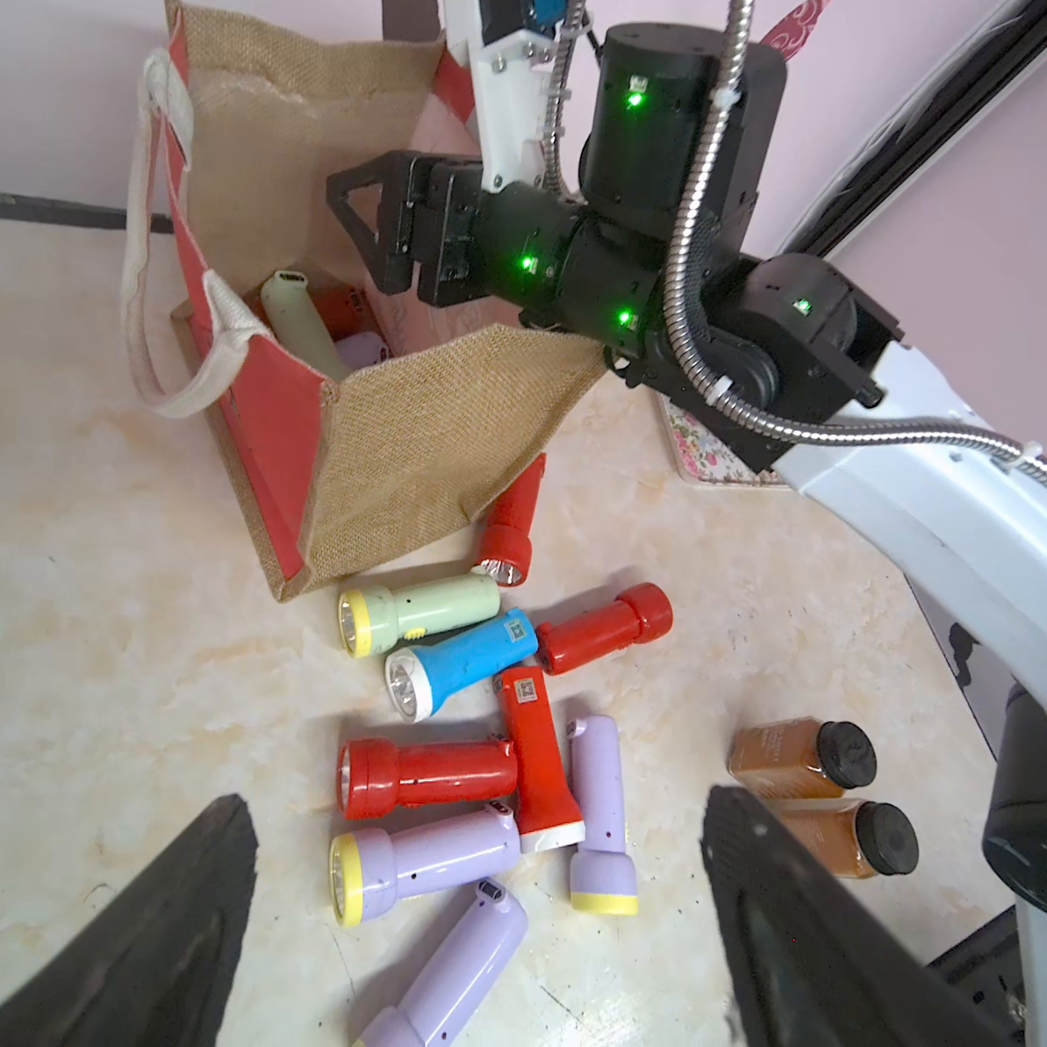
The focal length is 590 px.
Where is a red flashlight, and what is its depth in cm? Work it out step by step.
Pixel: (389, 774)
Edge pixels: (338, 778), (516, 778)
Size in the image = 516 - 338 = 178 px
Actual size ≈ 12.2 cm
Distance = focal length × actual size / size in the image = 590 × 12.2 / 178 = 40.4 cm
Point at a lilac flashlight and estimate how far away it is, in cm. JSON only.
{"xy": [599, 873], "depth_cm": 39.8}
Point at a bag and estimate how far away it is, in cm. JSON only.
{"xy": [365, 463], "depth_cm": 32.1}
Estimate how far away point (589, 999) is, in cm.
40.0
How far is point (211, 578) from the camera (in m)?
0.420
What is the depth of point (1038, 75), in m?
0.629
